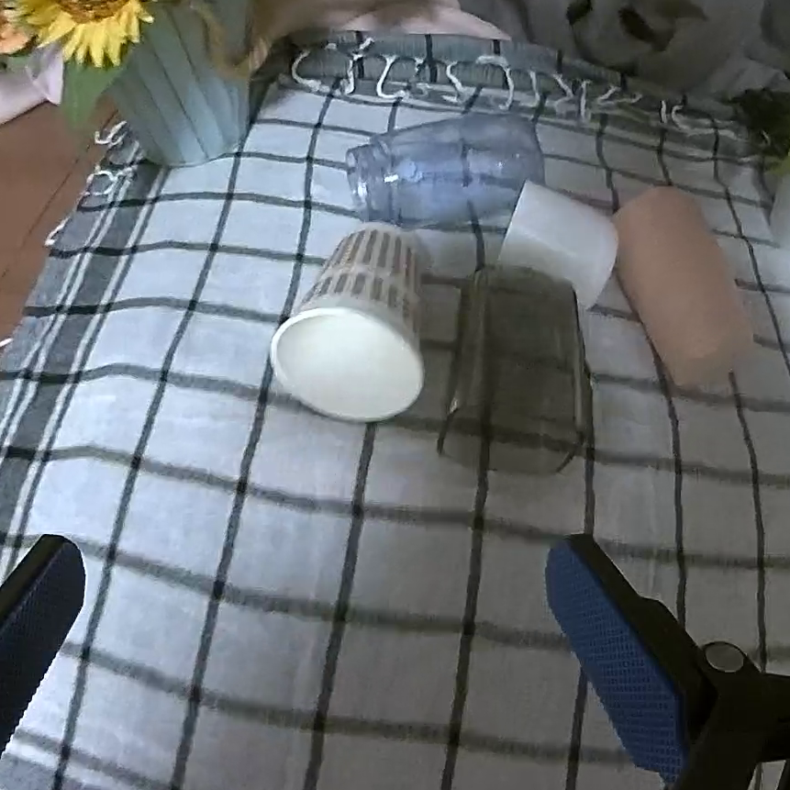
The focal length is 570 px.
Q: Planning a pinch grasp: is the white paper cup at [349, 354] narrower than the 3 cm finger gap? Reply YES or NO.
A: NO
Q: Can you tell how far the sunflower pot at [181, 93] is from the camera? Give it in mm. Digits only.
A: 370
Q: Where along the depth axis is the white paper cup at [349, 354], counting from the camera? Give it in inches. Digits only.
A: 10.6
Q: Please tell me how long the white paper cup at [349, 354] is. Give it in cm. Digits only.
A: 10.2
